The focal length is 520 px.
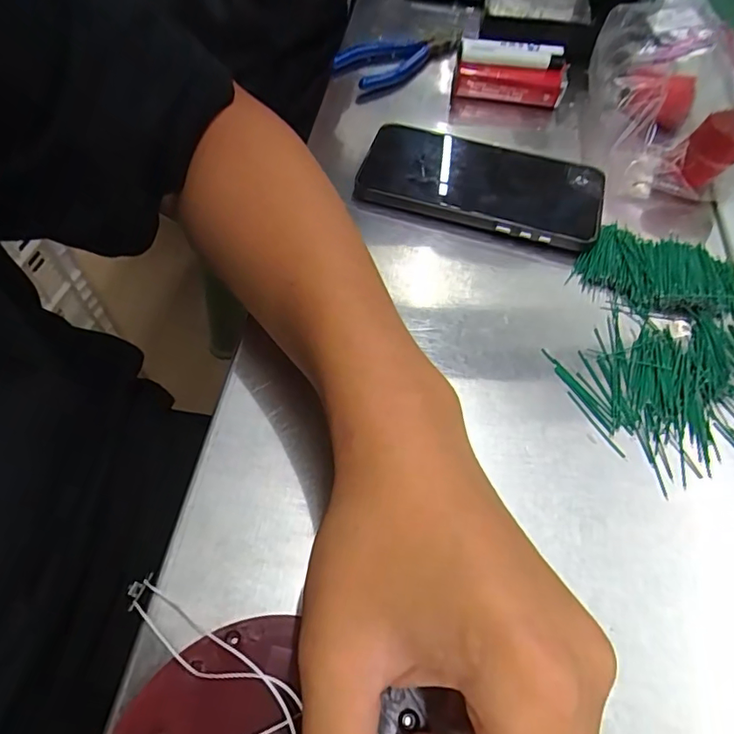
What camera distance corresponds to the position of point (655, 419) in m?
0.280

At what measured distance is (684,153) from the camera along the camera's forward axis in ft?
1.192

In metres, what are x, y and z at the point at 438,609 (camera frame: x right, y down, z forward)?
(0.020, 0.067, 0.145)

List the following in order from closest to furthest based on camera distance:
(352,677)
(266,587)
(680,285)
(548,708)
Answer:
(548,708)
(352,677)
(266,587)
(680,285)

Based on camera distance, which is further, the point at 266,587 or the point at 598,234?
the point at 598,234

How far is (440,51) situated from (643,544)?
418 millimetres

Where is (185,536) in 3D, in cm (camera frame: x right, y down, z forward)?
(-8.2, 7.6, 23.5)

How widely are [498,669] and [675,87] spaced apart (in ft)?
1.418

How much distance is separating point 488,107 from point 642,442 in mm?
306

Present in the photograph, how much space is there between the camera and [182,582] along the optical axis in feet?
0.739

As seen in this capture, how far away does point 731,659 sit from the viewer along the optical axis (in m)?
0.221

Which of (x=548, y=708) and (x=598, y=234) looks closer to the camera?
(x=548, y=708)

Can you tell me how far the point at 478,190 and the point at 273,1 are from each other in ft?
0.886

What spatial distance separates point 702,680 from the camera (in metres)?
0.218

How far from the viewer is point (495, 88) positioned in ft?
1.378

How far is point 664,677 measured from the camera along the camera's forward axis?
0.716 feet

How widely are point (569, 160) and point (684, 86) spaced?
0.107m

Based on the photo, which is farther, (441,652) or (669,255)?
(669,255)

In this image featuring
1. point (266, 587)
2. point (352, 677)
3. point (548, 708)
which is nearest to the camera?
point (548, 708)

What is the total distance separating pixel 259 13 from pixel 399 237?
0.273 metres

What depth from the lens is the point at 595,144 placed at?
0.373m

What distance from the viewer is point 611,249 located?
33.3cm

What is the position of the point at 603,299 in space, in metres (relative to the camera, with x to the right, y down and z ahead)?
(0.146, -0.042, 0.324)
